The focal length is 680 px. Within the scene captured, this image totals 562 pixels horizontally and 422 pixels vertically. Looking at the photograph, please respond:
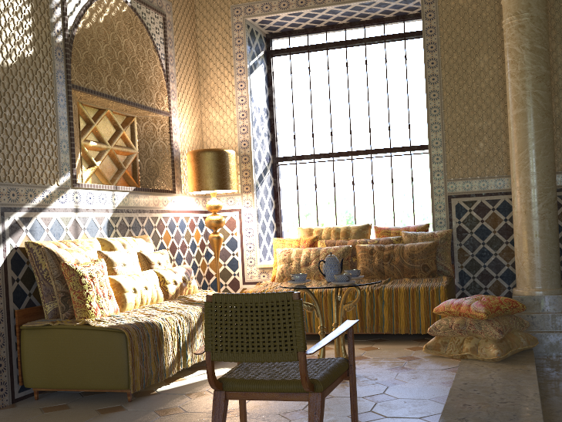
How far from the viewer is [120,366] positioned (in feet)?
21.2

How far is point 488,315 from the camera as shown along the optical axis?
293 inches

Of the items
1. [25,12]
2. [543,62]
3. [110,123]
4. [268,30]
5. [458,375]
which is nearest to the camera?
[458,375]

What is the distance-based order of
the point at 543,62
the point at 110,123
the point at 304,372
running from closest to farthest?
the point at 304,372 < the point at 543,62 < the point at 110,123

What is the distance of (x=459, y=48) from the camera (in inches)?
393

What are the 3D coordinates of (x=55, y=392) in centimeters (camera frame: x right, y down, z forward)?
(-236, 190, 721)

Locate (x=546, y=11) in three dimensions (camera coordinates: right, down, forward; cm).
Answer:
(350, -262, 890)

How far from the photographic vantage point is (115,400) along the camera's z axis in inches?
262

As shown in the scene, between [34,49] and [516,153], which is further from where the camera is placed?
[516,153]

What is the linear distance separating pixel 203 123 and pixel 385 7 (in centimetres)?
344

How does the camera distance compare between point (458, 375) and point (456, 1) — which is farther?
point (456, 1)

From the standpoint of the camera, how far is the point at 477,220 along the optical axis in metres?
9.87

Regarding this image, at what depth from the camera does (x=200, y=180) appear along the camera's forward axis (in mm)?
10070

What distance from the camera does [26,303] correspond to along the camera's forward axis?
7.11 meters

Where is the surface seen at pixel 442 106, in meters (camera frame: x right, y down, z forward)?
(2.38, -1.54, 10.04)

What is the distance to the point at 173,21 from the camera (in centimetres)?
1063

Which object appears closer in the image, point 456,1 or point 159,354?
point 159,354

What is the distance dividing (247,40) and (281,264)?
12.2 ft

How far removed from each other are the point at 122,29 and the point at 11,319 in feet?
13.7

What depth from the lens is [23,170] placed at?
7.22m

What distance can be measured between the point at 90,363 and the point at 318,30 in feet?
23.8

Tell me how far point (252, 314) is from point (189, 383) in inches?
134

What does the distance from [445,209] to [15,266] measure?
19.6ft
